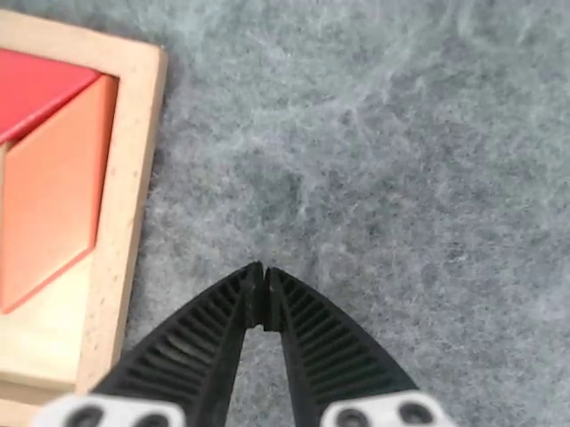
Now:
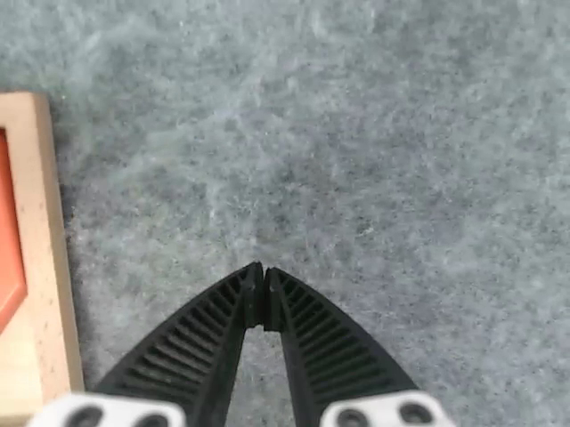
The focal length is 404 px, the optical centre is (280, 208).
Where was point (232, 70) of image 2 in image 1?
[357, 55]
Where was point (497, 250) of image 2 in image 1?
out of view
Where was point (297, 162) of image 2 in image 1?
[404, 170]
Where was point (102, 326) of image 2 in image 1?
[157, 305]
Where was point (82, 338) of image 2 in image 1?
[132, 315]
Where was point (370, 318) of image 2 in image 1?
[440, 347]
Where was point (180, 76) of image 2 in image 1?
[297, 49]
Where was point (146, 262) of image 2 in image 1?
[218, 247]
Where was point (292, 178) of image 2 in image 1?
[395, 187]
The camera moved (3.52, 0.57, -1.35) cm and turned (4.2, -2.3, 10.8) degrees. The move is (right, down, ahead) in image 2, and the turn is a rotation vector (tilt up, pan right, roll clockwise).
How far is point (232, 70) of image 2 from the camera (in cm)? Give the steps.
Match in image 1: (357, 55)
Lens distortion: small
With the camera's turn undone = (357, 55) rotated by (-4.2, 2.3, -10.8) degrees = (345, 74)
Shift in x = 345 - 232 = 113 px
Pixels from centre = 345 - 280 = 65 px
Depth = (focal length × move right - pixels from centre × move ahead) / shift = (404 × 3.52 - 65 × (-1.35)) / 113 = (1422.08 - (-87.75)) / 113 = 1509.83 / 113 = 13.4 cm
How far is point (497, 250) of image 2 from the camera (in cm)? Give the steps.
Match in image 1: out of view, so can't triangulate
Depth ≈ 14.1 cm
